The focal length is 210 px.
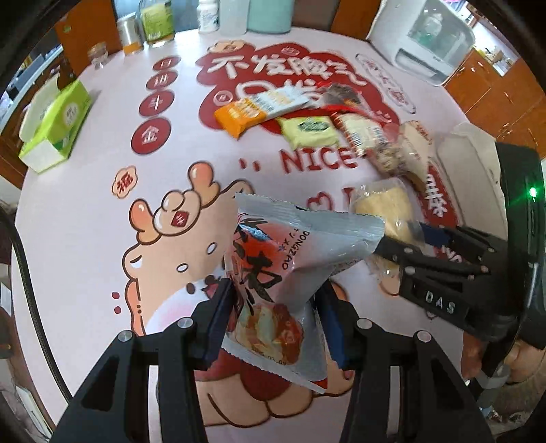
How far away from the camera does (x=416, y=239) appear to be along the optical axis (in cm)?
16.1

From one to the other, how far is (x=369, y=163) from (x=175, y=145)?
23.3cm

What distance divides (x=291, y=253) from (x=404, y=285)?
7.7cm

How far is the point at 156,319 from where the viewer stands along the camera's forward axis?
15.6 cm

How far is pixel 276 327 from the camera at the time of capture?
0.288 ft

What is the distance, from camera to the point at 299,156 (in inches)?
8.68

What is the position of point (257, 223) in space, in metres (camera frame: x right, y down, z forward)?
(-0.007, -0.004, 0.098)

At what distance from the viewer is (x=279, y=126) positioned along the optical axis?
0.230 m

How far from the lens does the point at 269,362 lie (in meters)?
0.095

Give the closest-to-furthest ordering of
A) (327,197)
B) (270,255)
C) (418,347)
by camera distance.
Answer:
(418,347)
(270,255)
(327,197)

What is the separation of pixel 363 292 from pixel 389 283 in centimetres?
3.5

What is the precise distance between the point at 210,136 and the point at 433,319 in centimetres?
35.2

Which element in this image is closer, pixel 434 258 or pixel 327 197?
pixel 434 258

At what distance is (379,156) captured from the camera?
0.678 feet

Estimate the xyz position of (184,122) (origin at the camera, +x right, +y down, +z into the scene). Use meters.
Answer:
(-0.106, -0.133, 0.217)

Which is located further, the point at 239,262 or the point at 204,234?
the point at 204,234

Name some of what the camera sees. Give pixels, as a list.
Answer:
- counter (85, 204)
- green tissue box (55, 126)

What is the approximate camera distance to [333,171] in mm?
221
